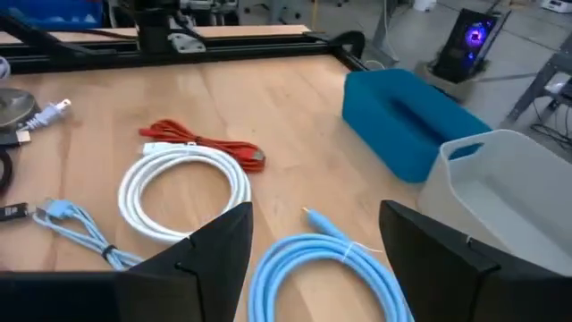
Prompt: What's the straight distance from the surface at <54, 193> over to the surface at <537, 306>, in millimetres?
Response: 378

Prompt: What's the distance from my viewpoint to the surface at <307, 298>, in millimetres?
Response: 252

Prompt: Does the surface at <235, 91> sit beyond the 700 mm mark from the camera? True or false?
Response: false

Prompt: Which one's nearer, the surface at <441, 237> or the surface at <537, 306>?
Response: surface at <537, 306>

Prompt: how far between the surface at <312, 239> and the surface at <307, 298>
In millimetres, please.
Response: 52

